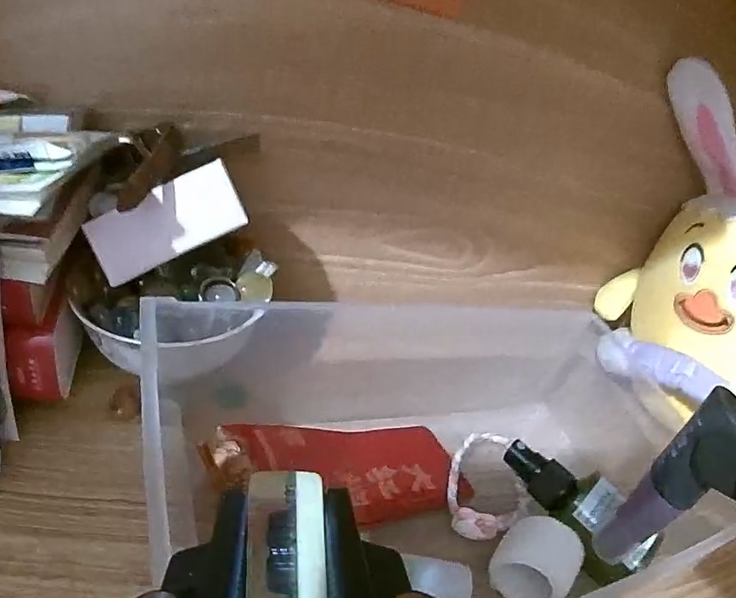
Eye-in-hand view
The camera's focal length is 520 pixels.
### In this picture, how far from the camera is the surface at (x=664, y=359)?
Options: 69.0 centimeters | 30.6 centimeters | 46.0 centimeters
30.6 centimeters

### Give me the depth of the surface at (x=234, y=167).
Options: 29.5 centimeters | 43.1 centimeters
29.5 centimeters

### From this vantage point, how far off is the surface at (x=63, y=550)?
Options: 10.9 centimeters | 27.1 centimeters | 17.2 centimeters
17.2 centimeters

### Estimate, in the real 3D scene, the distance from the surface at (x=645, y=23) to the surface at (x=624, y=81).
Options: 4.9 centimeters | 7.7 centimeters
4.9 centimeters

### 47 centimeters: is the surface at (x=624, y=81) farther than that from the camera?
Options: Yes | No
No

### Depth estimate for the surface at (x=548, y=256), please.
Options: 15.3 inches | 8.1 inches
15.3 inches

